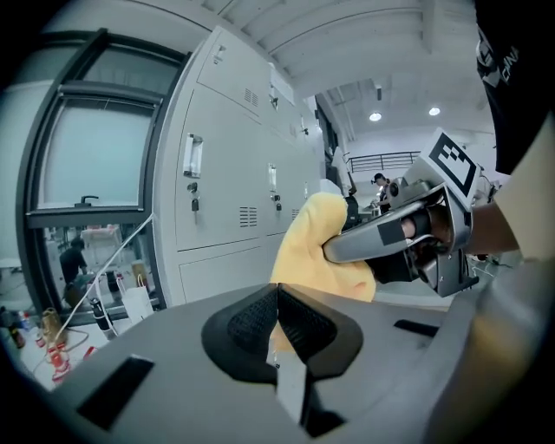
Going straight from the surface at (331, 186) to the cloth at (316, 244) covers 39.6 inches.
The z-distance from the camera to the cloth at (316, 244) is 5.0 inches.
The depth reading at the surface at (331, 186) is 39.4 inches.
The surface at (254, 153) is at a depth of 16.0 inches.
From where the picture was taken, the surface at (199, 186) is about 10.7 inches away.
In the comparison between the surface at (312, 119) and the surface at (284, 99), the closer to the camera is the surface at (284, 99).
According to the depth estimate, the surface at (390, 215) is 3.6 inches from the camera.
